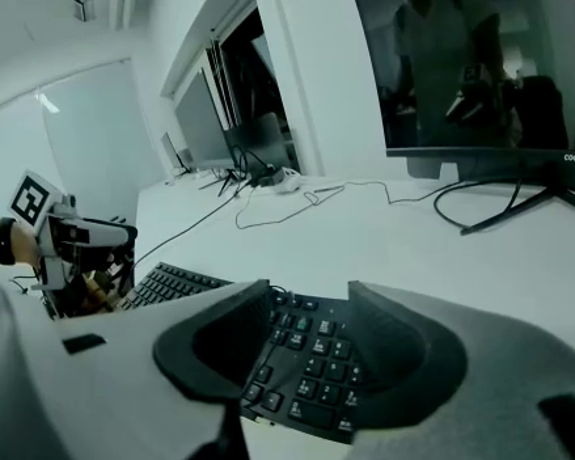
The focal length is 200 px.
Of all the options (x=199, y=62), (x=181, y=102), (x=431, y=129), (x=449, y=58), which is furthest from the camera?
(x=199, y=62)

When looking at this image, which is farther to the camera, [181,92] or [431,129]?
[181,92]

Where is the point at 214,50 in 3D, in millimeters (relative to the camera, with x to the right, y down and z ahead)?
(-578, -1251, 1024)

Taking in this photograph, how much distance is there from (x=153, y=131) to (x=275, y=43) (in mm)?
2287

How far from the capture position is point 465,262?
0.202 m

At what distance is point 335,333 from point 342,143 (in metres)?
0.580

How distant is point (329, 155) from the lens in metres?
0.662

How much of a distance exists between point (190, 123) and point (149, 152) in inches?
72.22

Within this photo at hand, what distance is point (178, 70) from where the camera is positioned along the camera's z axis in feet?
4.527

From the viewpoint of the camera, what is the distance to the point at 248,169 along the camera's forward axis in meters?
0.929

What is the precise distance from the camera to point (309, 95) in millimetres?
569

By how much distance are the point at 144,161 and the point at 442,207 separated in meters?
2.835

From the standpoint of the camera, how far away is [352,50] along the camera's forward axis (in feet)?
1.259

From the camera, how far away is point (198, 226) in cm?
58.4

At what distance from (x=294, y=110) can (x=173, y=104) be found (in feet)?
7.672

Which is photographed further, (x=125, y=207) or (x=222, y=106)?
(x=125, y=207)

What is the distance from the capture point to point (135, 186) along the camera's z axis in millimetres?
2108

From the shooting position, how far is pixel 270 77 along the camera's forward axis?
105.9 centimetres

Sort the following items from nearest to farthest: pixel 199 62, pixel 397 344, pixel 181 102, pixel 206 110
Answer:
pixel 397 344, pixel 206 110, pixel 181 102, pixel 199 62

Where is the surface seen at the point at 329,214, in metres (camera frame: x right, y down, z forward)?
(0.090, -0.033, 0.421)

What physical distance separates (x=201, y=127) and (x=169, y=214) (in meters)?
0.388

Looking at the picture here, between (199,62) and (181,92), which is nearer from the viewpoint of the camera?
(199,62)

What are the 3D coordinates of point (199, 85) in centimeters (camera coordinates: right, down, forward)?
(-32.1, -47.9, 54.2)
